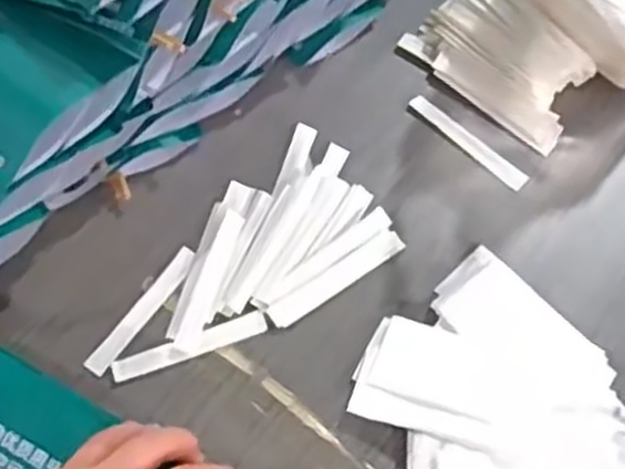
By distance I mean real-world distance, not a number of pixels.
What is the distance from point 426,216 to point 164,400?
0.20m

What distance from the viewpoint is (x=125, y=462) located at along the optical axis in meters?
0.40

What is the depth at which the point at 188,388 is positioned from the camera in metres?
0.49

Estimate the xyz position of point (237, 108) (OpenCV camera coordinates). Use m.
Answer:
(-0.049, -0.083, 0.559)

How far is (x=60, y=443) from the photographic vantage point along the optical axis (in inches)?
17.17

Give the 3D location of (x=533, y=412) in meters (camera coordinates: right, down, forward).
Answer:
(0.120, 0.097, 0.465)

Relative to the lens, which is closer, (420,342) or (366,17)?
(420,342)

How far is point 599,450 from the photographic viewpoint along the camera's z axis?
0.46m

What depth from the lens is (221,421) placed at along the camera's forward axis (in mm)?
478

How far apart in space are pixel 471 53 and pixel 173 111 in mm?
202

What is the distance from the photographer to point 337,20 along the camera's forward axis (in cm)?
58.2

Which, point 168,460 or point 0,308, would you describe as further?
point 0,308

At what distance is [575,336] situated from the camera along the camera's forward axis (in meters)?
0.50

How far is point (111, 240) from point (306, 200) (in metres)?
0.12

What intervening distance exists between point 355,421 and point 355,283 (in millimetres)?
82

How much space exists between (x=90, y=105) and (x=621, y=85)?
340 millimetres

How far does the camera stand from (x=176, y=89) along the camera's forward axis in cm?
51.3

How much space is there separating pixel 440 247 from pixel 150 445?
0.22 m

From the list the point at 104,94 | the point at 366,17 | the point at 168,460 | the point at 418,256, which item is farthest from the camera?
the point at 366,17

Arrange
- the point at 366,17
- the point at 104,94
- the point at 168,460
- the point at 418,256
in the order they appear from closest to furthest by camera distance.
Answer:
1. the point at 168,460
2. the point at 104,94
3. the point at 418,256
4. the point at 366,17

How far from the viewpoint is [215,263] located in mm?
511

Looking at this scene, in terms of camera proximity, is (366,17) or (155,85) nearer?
(155,85)

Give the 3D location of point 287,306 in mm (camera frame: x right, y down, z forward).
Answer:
(-15, 43, 502)
